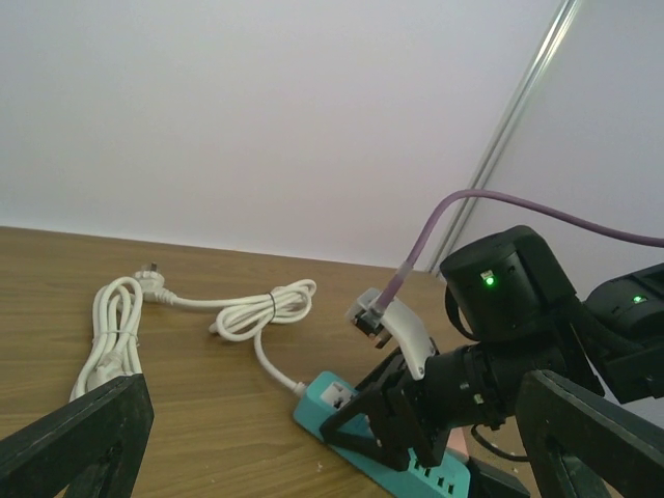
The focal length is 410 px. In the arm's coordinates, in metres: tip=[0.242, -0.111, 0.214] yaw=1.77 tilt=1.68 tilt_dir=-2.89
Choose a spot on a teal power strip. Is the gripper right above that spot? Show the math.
Teal power strip: pixel (448, 479)
Spot straight below the gripper: below the picture
Offset right in the picture ≈ 0.174 m
Offset up in the picture ≈ 0.179 m
Picture right, in the arm's axes = (cos(yaw), sin(yaw)) = (cos(1.77), sin(1.77)) = (-0.198, 0.980)
Picture up, in the arm's axes = (-sin(yaw), cos(yaw)) = (-0.980, -0.198)
Move = offset right × picture right + offset up × picture up = 0.174 × (-0.198, 0.980) + 0.179 × (-0.980, -0.198) = (-0.210, 0.135) m
New position = tip + move = (0.242, -0.111) + (-0.210, 0.135) = (0.032, 0.024) m
Length of the move = √((-0.210)² + 0.135²) = 0.250 m
Lined up (within 0.02 m)? 0.250 ≥ 0.02, so no
